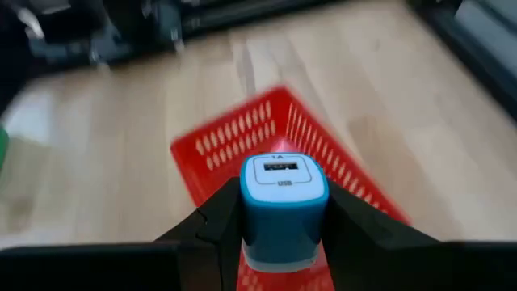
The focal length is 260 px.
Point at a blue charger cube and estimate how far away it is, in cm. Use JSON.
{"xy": [283, 201], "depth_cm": 8.0}
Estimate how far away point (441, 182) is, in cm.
22.5
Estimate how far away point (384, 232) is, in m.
0.062
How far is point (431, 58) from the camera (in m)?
0.295
